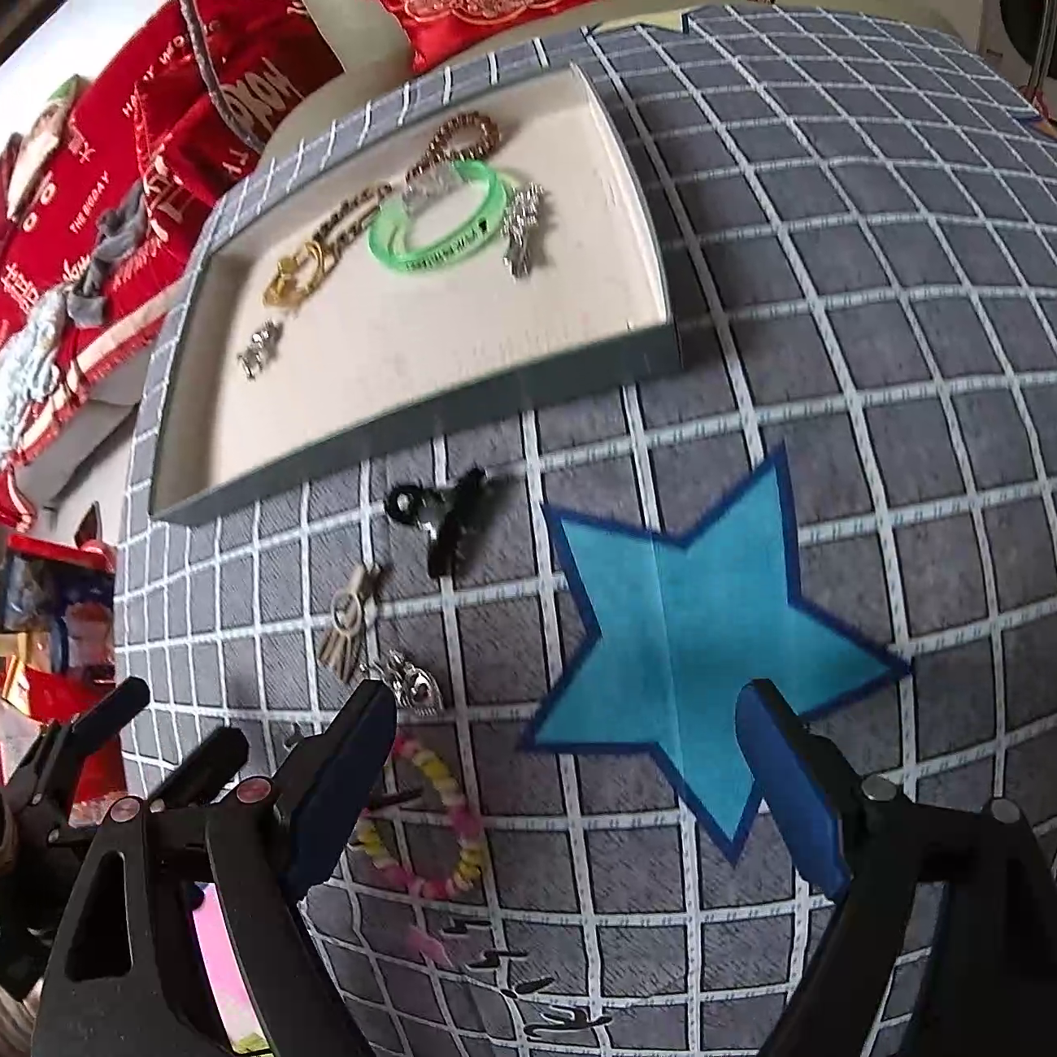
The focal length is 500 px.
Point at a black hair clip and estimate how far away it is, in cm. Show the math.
Position in the image: (448, 515)
Edges: (434, 487), (452, 569)
Size in the image = sqrt((452 - 434)**2 + (569 - 487)**2) = 84 px
True size ~ 3.2 cm
Depth = focal length * true size / size in the image = 500 * 3.2 / 84 = 19.0 cm
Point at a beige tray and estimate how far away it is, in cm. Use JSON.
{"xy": [384, 361], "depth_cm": 21.0}
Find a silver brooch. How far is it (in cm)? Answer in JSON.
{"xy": [258, 354], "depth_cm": 24.4}
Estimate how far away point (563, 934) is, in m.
0.156
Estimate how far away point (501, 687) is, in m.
0.177
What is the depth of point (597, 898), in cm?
15.5
